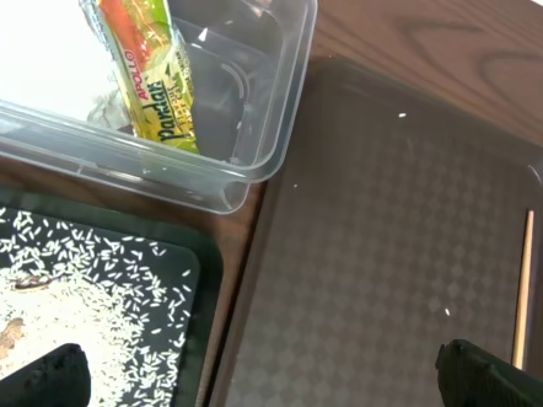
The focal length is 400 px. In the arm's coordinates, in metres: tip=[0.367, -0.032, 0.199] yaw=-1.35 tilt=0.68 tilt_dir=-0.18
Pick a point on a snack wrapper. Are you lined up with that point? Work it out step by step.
Snack wrapper: at (130, 23)
Where the gripper would land if lowered straight down: (174, 310)
Error right in the picture: about -0.041 m
Error up in the picture: about 0.184 m
Picture right, in the arm's axes = (cos(yaw), sin(yaw)) = (cos(-1.35), sin(-1.35)) = (0.219, -0.976)
Picture up, in the arm's axes = (-sin(yaw), cos(yaw)) = (0.976, 0.219)
Move = error right * picture right + error up * picture up = -0.041 * (0.219, -0.976) + 0.184 * (0.976, 0.219) = (0.171, 0.080) m
Target = tip + move = (0.367, -0.032) + (0.171, 0.080) = (0.538, 0.048) m
Length of the move = sqrt(0.171^2 + 0.080^2) = 0.189 m
Lined up (within 0.02 m)? 0.189 >= 0.02, so no
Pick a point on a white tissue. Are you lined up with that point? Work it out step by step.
White tissue: at (38, 60)
Where the gripper would land if lowered straight down: (174, 310)
Error right in the picture: about -0.100 m
Error up in the picture: about 0.169 m
Picture right, in the arm's axes = (cos(yaw), sin(yaw)) = (cos(-1.35), sin(-1.35)) = (0.219, -0.976)
Picture up, in the arm's axes = (-sin(yaw), cos(yaw)) = (0.976, 0.219)
Move = error right * picture right + error up * picture up = -0.100 * (0.219, -0.976) + 0.169 * (0.976, 0.219) = (0.143, 0.135) m
Target = tip + move = (0.367, -0.032) + (0.143, 0.135) = (0.510, 0.103) m
Length of the move = sqrt(0.143^2 + 0.135^2) = 0.197 m
Lined up (within 0.02 m)? 0.197 >= 0.02, so no
